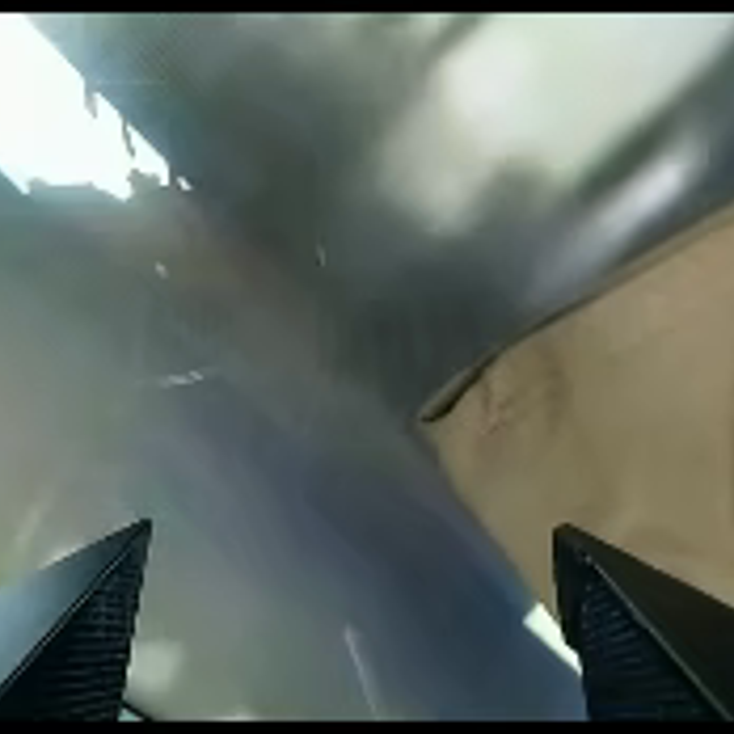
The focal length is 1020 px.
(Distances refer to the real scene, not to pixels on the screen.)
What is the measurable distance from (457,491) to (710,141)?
12.4 cm

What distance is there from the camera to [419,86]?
0.265 metres

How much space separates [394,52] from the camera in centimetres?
26.1

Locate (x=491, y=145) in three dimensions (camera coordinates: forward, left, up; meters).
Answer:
(0.275, -0.033, 0.060)

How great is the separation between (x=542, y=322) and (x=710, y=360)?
0.180 ft

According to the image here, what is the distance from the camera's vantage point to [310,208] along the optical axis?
0.270m

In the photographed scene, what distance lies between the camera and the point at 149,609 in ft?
0.983

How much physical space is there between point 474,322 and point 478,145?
0.164ft

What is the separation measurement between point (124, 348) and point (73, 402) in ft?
0.068

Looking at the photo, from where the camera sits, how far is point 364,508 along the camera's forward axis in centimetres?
30.4

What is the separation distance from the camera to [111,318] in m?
0.268

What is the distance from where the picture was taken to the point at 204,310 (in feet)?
0.895

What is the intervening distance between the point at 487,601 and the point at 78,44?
20.5 centimetres

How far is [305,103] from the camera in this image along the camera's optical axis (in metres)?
0.260

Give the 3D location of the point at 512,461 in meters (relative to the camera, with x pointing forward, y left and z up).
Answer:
(0.304, -0.043, -0.028)

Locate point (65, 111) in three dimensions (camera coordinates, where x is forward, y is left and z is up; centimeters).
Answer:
(24.8, 7.4, 6.3)

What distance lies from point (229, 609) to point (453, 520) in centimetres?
7.3

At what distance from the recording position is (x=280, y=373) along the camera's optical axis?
0.284m
